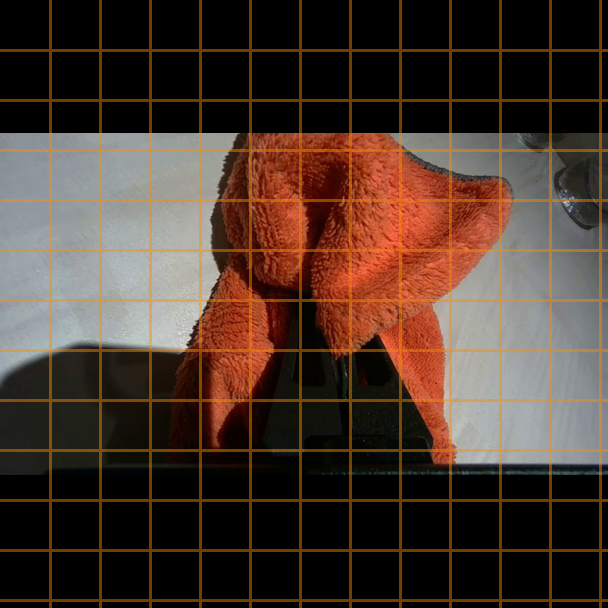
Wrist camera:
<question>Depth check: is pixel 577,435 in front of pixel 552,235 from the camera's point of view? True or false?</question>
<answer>true</answer>
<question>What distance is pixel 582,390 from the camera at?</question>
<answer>21.0 centimeters</answer>
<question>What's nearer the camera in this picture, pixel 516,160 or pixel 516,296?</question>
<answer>pixel 516,296</answer>
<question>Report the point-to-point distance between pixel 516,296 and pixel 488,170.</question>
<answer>10.9 centimeters</answer>
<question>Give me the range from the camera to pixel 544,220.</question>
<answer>25.9 centimeters</answer>
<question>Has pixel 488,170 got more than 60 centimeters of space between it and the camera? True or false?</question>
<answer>false</answer>
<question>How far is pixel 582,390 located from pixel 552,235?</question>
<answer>13.0 centimeters</answer>
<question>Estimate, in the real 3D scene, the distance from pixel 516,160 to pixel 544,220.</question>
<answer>6.0 centimeters</answer>
